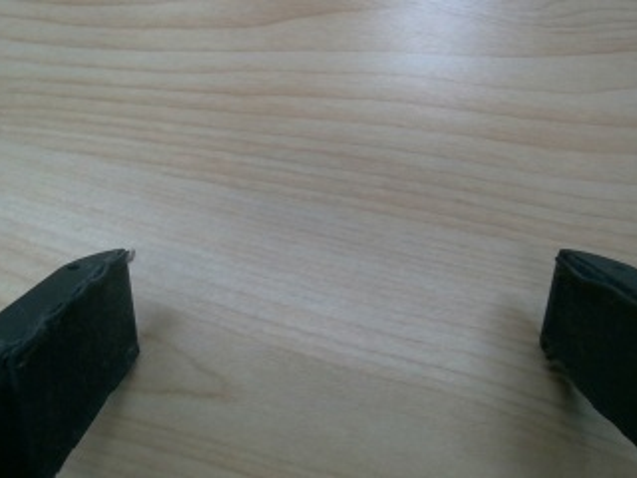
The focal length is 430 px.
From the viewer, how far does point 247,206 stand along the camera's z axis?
4.50 inches

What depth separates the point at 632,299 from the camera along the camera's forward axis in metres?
0.067

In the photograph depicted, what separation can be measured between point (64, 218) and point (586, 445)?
0.436ft

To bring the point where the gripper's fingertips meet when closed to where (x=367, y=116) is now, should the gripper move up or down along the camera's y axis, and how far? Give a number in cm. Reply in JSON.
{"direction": "up", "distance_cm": 4.3}

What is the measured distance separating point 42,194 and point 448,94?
0.121 meters

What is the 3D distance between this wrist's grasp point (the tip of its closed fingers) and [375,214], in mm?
17

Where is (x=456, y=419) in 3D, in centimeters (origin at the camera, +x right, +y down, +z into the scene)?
(2.9, 3.8, 9.2)

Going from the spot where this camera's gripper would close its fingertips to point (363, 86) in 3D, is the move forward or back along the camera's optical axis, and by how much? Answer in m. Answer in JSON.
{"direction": "forward", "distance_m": 0.022}

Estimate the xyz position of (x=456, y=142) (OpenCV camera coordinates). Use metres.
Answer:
(0.039, -0.028, 0.125)

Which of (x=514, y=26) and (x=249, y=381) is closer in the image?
(x=249, y=381)

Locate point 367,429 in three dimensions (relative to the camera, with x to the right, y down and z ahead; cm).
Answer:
(1.0, 4.0, 9.1)

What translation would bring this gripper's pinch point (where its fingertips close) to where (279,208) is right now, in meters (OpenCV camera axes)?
(-0.015, -0.015, 0.002)

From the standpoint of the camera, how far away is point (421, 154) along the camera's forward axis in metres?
0.123

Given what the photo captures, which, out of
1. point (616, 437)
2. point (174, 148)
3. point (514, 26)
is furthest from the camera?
point (514, 26)

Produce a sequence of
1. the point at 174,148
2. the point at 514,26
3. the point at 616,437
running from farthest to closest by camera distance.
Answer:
the point at 514,26 → the point at 174,148 → the point at 616,437

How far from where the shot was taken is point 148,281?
0.341 feet

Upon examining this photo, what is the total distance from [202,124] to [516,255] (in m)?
0.094

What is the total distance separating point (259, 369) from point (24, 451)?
0.048 m

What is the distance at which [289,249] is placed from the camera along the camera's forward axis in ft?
0.357

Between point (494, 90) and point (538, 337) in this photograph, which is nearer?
point (538, 337)

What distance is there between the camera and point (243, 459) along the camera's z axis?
8.7cm

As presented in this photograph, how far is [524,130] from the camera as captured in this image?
0.128 metres

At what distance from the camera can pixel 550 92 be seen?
5.32 inches

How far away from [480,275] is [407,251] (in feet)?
0.061

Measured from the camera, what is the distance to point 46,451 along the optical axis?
0.194 feet

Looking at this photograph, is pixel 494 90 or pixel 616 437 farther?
pixel 494 90
